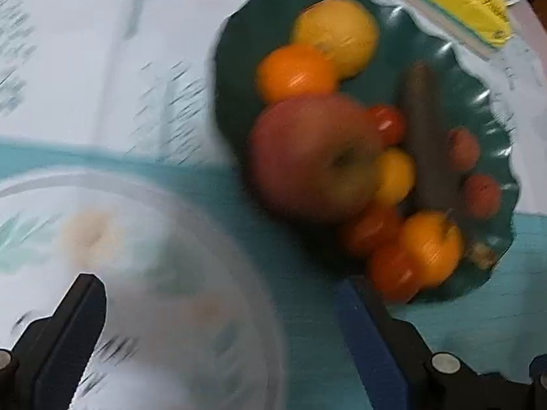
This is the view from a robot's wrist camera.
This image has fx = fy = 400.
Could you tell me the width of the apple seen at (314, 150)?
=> For the apple seen at (314, 150), the width is 60mm.
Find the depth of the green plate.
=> The depth of the green plate is 253mm.
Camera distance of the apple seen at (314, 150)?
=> The z-distance from the camera to the apple seen at (314, 150) is 166mm.
